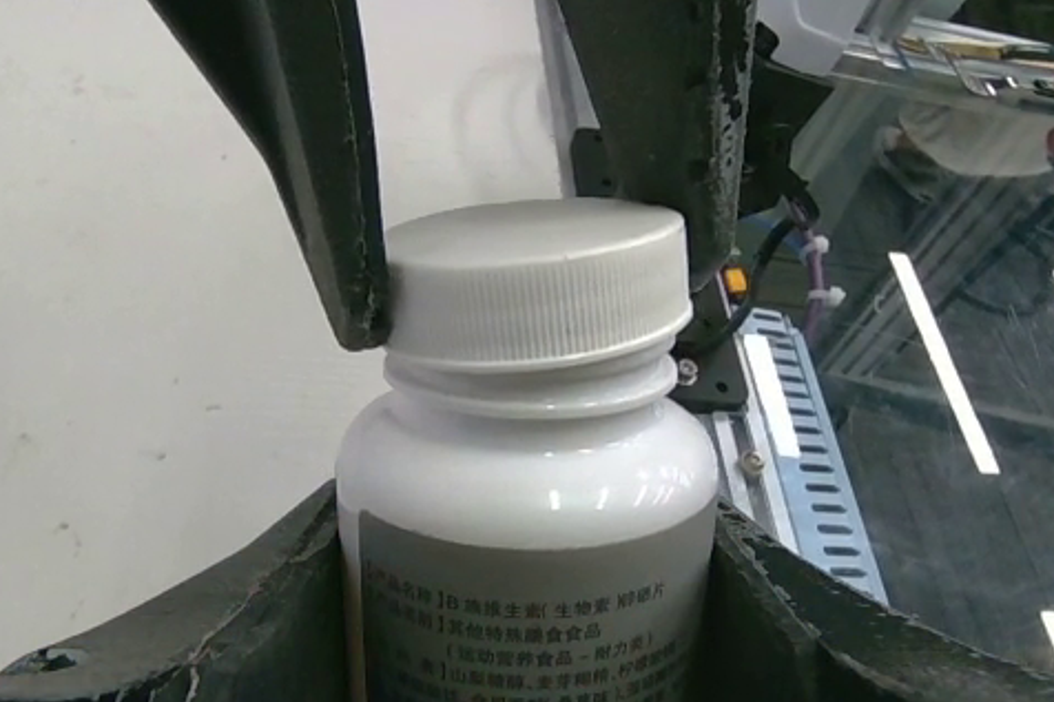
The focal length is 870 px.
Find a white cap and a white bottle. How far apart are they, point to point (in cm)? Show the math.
White cap: at (548, 282), depth ≈ 9.1 cm
White bottle: at (528, 488), depth ≈ 9.4 cm
Offset in the image plane ≈ 2.2 cm
Depth offset = 9.4 − 9.1 = 0.3 cm
Distance = √(offset in the image plane² + depth offset²) = √(2.2² + 0.3²) = 2.2 cm
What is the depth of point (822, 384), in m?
0.457
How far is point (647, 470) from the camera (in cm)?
9.9
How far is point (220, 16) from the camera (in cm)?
11.1
